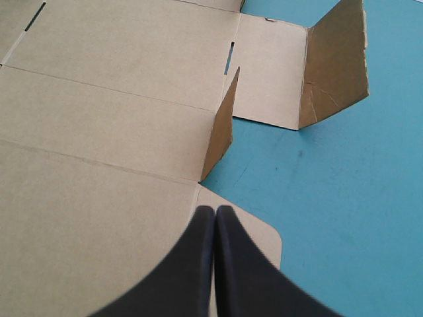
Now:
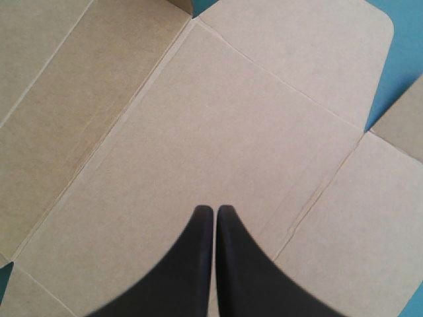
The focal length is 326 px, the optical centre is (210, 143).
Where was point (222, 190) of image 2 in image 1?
[170, 203]
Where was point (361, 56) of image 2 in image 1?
[258, 106]
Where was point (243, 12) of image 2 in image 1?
[176, 80]
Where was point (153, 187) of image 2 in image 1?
[109, 207]
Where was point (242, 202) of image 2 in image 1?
[187, 211]
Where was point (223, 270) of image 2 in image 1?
on the gripper
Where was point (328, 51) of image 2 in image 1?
[237, 103]
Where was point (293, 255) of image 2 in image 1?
hidden
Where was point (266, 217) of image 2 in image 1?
hidden
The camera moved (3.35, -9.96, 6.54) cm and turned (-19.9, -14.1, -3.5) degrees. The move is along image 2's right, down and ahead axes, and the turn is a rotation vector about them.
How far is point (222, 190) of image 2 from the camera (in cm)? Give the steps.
In image 1: (170, 203)
Lens distortion: small
Without the rotation = (170, 203) rotated by (19.9, 14.1, 3.5) degrees = (251, 88)
Parallax in y = 88 - 190 = -102 px
Pixels from centre = 88 - 143 = -55 px
Depth = (focal length * move down - pixels from centre * move ahead) / parallax = (326 * (-9.96) - (-55) * 6.54) / (-102) = (-3246.96 - (-359.7)) / (-102) = -2887.26 / (-102) = 28.3 cm
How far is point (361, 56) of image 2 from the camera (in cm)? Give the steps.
In image 1: (258, 106)
Lens distortion: small
Without the rotation = (258, 106) rotated by (19.9, 14.1, 3.5) degrees = (363, -21)
Parallax in y = -21 - 56 = -77 px
Pixels from centre = -21 - 143 = -164 px
Depth = (focal length * move down - pixels from centre * move ahead) / parallax = (326 * (-9.96) - (-164) * 6.54) / (-77) = (-3246.96 - (-1072.56)) / (-77) = -2174.4 / (-77) = 28.2 cm
